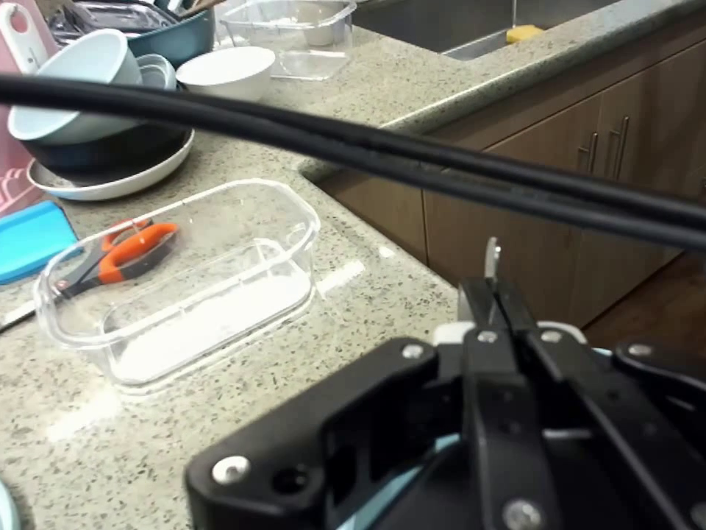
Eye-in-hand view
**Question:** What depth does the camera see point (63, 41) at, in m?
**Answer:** 0.685

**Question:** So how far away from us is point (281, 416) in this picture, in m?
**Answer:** 0.100

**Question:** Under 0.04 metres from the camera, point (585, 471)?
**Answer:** No.

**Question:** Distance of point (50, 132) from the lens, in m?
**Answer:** 0.531

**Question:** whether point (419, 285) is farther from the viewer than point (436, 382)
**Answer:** Yes.

